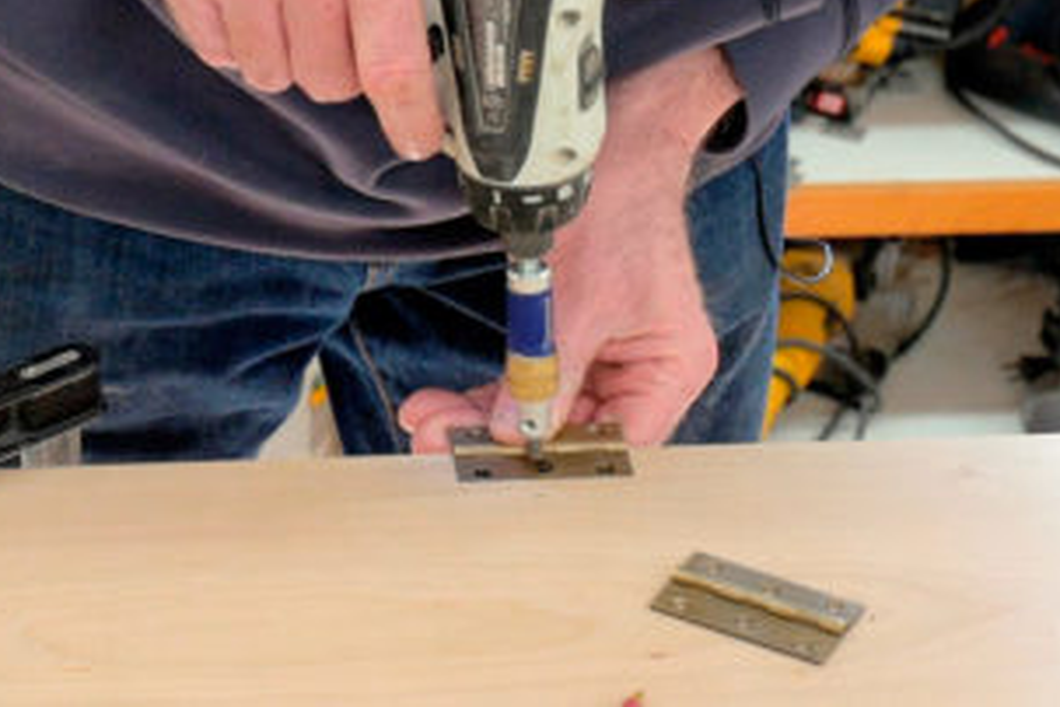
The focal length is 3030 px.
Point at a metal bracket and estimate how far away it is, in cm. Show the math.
Pixel: (757, 607)
Opposite edges: (666, 586), (848, 631)
Apparent span = √((848 − 666)² + (631 − 586)²) = 187 px
Actual span ≈ 6.8 cm
Depth = focal length × actual span ÷ apparent span = 3030 × 6.8 ÷ 187 = 110.2 cm
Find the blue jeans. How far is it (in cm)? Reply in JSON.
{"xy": [180, 306], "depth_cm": 129.4}
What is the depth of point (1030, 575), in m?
1.117
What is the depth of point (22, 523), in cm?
113.3
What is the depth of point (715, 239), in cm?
135.0
